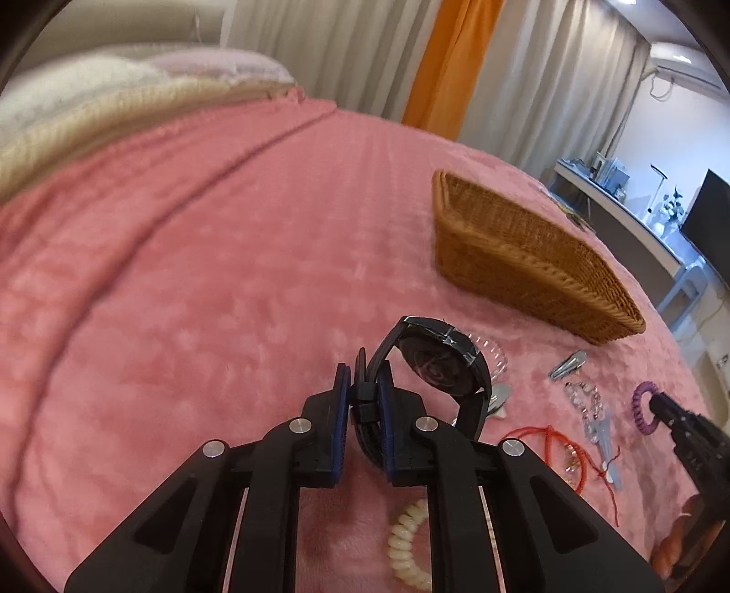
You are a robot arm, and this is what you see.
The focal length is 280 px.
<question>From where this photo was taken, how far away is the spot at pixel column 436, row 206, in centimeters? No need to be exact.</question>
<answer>22 centimeters.</answer>
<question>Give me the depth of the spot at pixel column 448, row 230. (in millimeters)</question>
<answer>205 millimeters.</answer>
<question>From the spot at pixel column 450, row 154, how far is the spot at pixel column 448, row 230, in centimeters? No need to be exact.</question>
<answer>81 centimeters.</answer>
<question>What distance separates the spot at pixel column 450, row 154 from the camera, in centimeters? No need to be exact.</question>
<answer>84 centimeters.</answer>
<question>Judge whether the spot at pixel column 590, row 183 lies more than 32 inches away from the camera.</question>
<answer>Yes.</answer>
